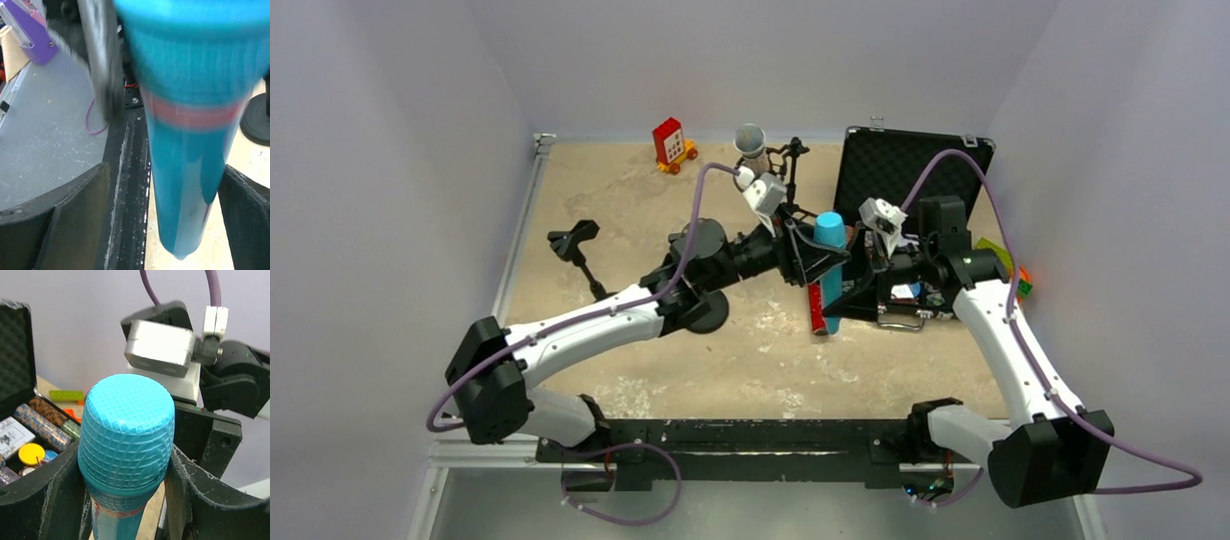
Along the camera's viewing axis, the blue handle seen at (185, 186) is 101 millimetres out.
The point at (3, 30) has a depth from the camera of 892 millimetres.
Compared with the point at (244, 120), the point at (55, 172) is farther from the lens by 147 millimetres.
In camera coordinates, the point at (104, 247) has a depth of 415 millimetres.
